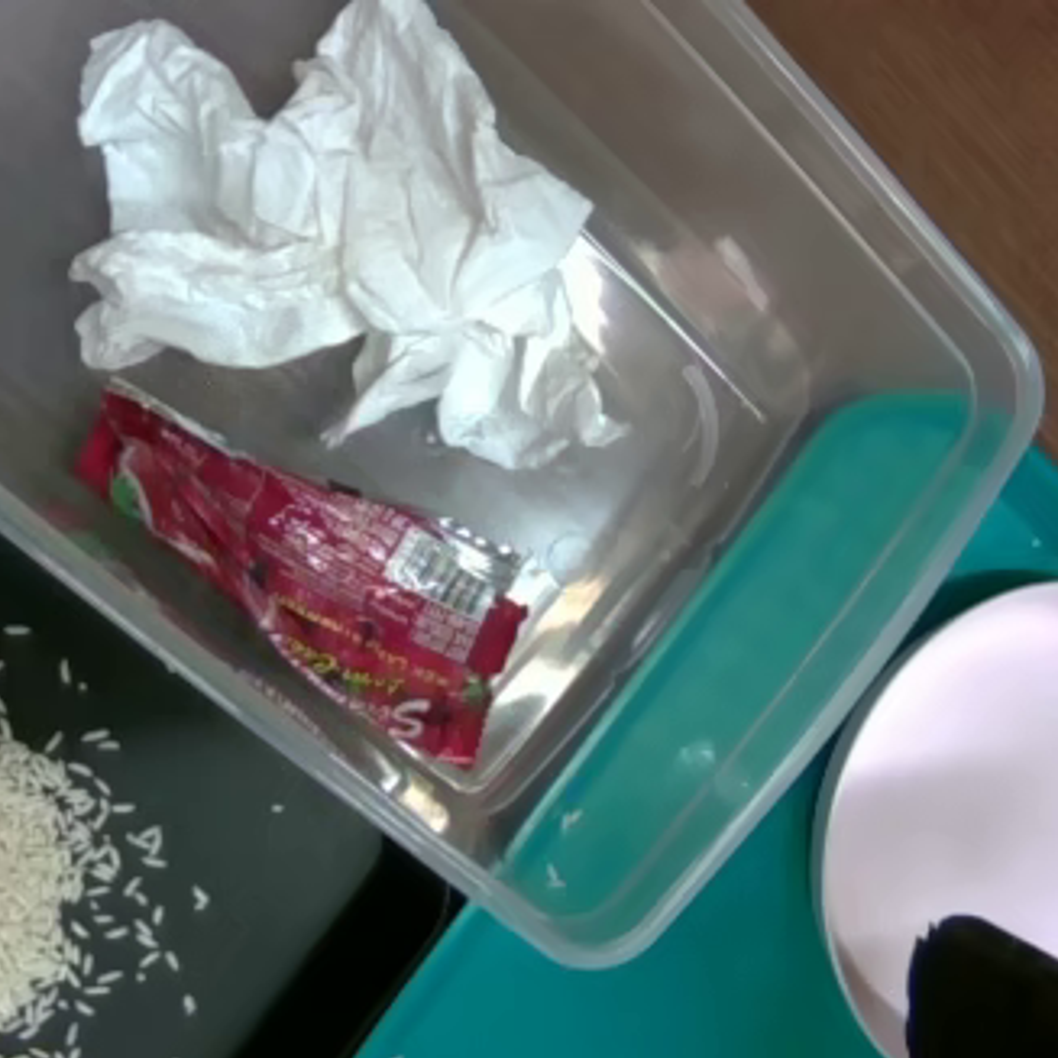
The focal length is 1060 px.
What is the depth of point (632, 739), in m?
0.34
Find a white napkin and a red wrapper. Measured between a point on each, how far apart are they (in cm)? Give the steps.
White napkin: at (328, 224), depth ~ 26.2 cm
Red wrapper: at (363, 584), depth ~ 30.4 cm
Difference across the image ~ 9.0 cm
Depth difference = 30.4 - 26.2 = 4.2 cm
Straight-line distance = sqrt(difference across the image**2 + depth difference**2) = sqrt(9.0**2 + 4.2**2) = 9.9 cm
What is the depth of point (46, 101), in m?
0.29
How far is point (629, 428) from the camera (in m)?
0.33
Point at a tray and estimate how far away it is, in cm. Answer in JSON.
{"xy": [687, 1056], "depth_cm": 35.5}
